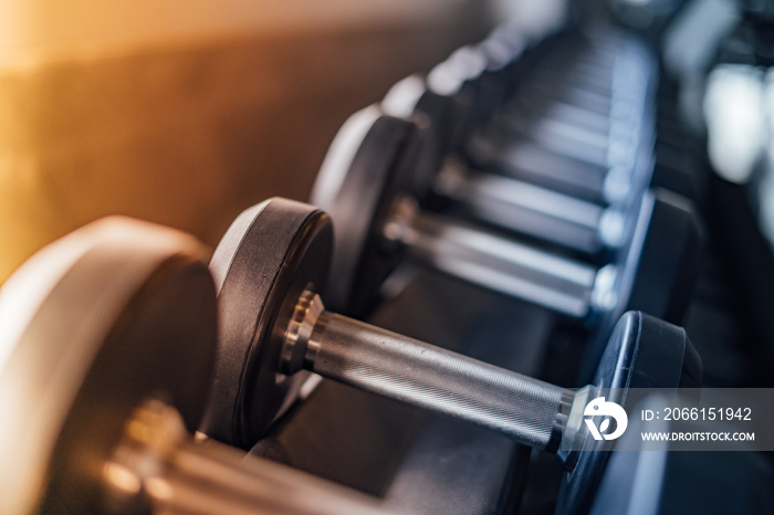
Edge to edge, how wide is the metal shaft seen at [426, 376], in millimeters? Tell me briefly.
Measured across, the metal shaft seen at [426, 376] comes to 32 mm.
